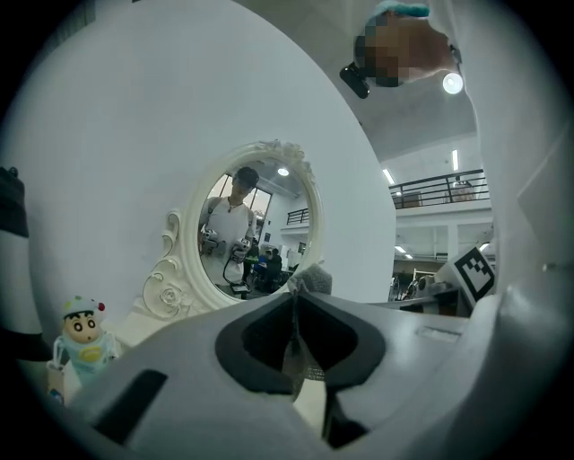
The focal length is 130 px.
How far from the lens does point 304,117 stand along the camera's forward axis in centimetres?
62.1

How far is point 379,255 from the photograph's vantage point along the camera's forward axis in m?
1.13

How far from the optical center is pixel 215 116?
37.0cm

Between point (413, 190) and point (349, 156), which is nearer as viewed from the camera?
point (349, 156)

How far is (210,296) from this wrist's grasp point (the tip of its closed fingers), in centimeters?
37.1

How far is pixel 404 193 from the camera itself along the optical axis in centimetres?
327.5

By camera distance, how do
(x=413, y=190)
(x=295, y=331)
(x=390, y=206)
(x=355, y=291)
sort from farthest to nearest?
(x=413, y=190), (x=390, y=206), (x=355, y=291), (x=295, y=331)

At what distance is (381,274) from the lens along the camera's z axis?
1177mm

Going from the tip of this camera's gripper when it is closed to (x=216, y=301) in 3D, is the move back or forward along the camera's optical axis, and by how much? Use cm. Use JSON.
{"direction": "forward", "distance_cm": 24.3}

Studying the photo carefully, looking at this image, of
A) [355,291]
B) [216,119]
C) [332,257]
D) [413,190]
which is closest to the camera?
[216,119]

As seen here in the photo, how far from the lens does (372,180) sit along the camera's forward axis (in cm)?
111.7

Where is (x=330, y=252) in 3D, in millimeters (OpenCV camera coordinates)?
(208, 130, 674)

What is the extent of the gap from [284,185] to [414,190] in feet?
14.81

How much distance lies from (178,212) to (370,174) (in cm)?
139.4

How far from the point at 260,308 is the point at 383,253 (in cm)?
149.0

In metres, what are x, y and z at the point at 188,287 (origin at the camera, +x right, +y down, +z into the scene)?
(-0.288, 0.169, 0.315)

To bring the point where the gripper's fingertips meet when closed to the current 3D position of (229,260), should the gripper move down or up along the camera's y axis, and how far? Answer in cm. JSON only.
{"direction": "down", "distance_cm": 5.8}

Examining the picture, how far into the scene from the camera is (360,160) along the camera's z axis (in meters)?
0.98

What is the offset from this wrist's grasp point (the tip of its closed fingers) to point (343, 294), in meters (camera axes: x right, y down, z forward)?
(0.323, 0.357, 0.643)

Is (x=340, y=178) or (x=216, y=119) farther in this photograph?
(x=340, y=178)

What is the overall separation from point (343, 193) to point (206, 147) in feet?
2.39

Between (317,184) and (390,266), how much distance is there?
4.905ft

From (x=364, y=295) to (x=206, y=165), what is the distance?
1255mm

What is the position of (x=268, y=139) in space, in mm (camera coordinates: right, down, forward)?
(-87, -357, 491)

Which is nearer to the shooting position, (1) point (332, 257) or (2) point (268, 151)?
(2) point (268, 151)

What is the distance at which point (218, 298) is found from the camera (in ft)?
1.18

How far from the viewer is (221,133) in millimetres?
387
